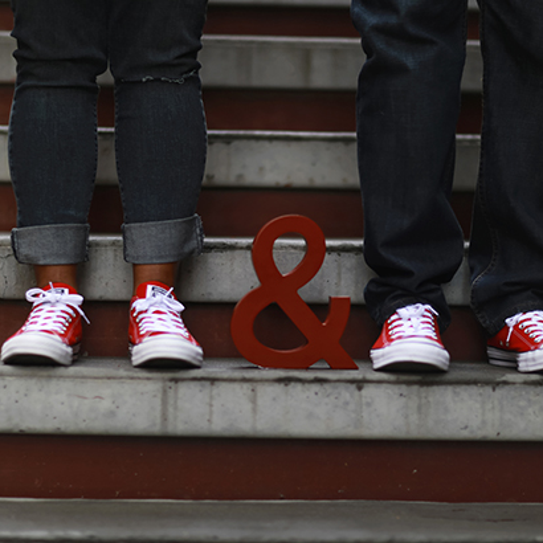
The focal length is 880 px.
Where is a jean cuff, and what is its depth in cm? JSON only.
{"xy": [162, 240], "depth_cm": 123.9}
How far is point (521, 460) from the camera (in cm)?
118.1
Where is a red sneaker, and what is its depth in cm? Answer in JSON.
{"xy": [538, 346], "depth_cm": 118.5}
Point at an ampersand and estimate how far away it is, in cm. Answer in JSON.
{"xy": [290, 302], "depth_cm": 119.7}
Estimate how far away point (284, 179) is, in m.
1.495
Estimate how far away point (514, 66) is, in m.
1.239
